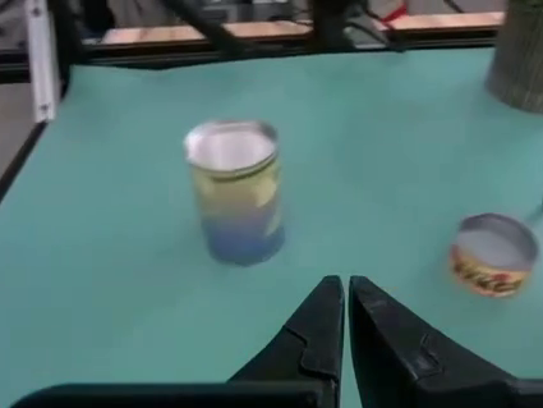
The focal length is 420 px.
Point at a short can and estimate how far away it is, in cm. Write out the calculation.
Pixel: (496, 256)
Endpoints: (456, 236), (529, 272)
Apparent span = √((529 − 456)² + (272 − 236)²) = 81 px
Physical span ≈ 5.7 cm
Depth = focal length × physical span / apparent span = 420 × 5.7 / 81 = 29.6 cm
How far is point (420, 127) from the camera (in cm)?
48.3
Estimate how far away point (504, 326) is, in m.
0.30
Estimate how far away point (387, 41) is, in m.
0.62
